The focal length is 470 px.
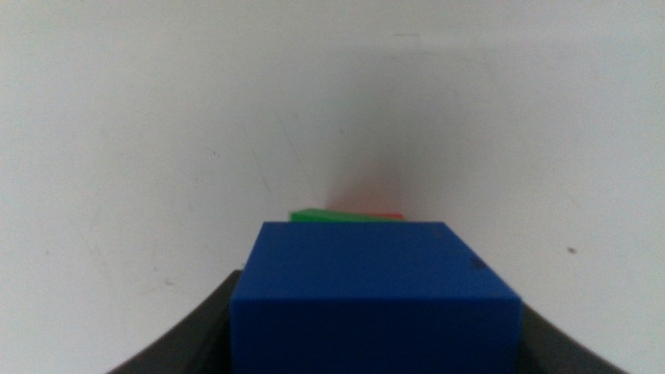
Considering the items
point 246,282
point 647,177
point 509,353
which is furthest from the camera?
point 647,177

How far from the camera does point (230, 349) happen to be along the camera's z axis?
0.326ft

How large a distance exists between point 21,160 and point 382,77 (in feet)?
0.777

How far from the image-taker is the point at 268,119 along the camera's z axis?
11.52 inches

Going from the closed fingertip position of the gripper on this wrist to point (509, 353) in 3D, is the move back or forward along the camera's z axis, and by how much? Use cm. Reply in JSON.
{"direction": "back", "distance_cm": 3.0}

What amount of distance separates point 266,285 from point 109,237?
228 mm

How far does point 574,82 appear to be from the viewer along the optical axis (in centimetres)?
28.0

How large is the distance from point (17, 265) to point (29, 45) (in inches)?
5.58

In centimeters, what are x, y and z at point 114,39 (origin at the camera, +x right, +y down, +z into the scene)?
(-13.8, -9.2, 29.9)

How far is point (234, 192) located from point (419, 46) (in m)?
0.145

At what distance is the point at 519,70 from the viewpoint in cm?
28.3

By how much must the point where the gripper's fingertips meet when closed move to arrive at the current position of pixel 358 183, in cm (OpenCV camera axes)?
(1.0, -3.3, 17.1)

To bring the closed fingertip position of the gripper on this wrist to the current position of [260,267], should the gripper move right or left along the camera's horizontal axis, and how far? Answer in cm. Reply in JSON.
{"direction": "left", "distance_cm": 2.5}

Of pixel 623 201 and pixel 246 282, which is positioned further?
pixel 623 201

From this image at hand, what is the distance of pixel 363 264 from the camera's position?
0.123 m

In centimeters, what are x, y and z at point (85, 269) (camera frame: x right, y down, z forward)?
(-15.7, 5.3, 30.0)

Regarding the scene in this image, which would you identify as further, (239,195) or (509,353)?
(239,195)

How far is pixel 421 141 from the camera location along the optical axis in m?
0.287

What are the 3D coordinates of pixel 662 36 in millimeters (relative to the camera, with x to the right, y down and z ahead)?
(194, -88, 277)

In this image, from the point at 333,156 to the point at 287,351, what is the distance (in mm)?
200

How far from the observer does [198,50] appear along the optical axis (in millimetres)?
295

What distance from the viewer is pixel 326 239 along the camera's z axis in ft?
0.483

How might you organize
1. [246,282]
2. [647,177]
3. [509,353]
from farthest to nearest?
[647,177]
[246,282]
[509,353]

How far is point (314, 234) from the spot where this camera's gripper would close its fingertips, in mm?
41

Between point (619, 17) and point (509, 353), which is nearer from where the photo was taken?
point (509, 353)

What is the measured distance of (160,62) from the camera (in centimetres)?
29.6

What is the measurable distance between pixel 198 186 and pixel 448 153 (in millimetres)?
155
